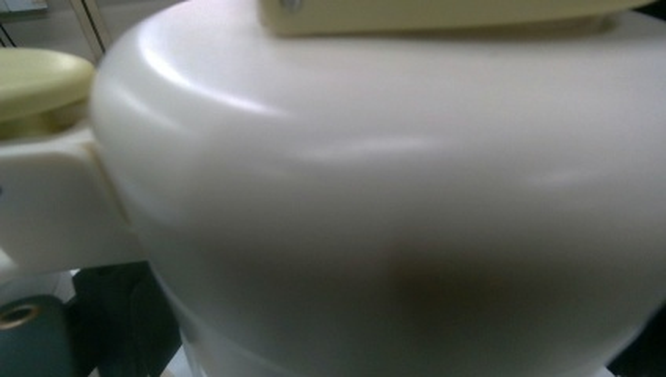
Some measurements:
Prompt: Give me the range from the camera to the surface at column 71, row 43. Tell me briefly.
Response: Depth: 1073 millimetres.

Prompt: Are the camera and the surface at column 22, row 32 separated by more than 2000 millimetres?
Response: No

Prompt: How far are the surface at column 22, row 32 and the surface at column 65, row 24 from each other? Tell me briefly.
Response: Looks like 108 millimetres.

Prompt: Let me know the depth of the surface at column 80, row 22. Answer in a sentence.
Response: The depth is 1067 millimetres.

Prompt: Judging from the image, how far is the surface at column 110, row 16 from the surface at column 71, row 43? Answer in a sentence.
Response: My estimate is 150 millimetres.

Prompt: Could you estimate how far the surface at column 65, row 24 is from the camera? Answer in a sentence.
Response: The depth is 1042 millimetres.

Prompt: Let me know the depth of the surface at column 110, row 16. Tell me briefly.
Response: Looks like 1115 millimetres.

